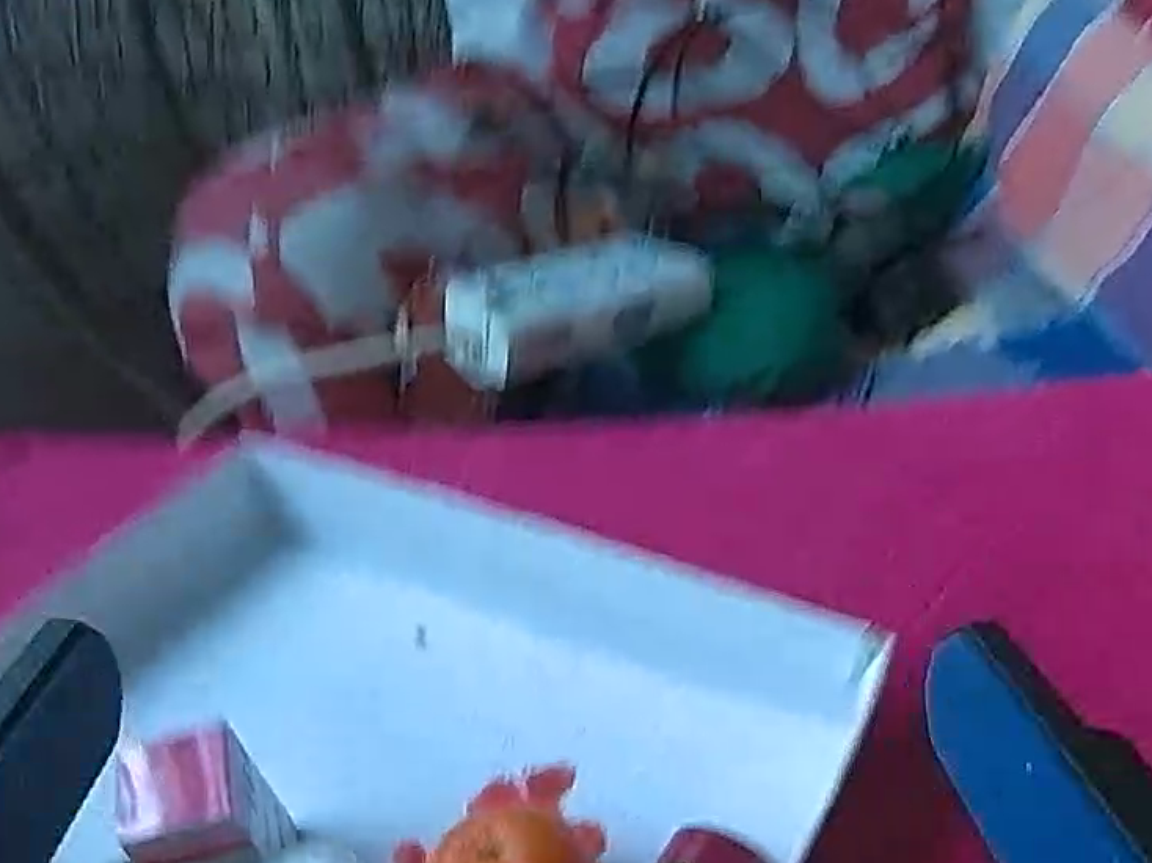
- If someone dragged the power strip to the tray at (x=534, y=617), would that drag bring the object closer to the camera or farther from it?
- closer
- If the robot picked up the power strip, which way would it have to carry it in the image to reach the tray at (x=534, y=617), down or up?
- down
